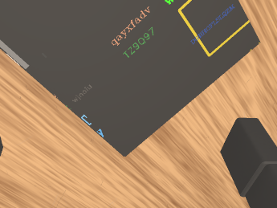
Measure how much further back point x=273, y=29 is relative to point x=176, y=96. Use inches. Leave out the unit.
1.3
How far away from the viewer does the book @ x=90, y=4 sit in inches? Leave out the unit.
5.7
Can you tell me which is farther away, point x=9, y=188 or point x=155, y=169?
point x=155, y=169
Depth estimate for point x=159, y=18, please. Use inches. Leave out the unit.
6.5
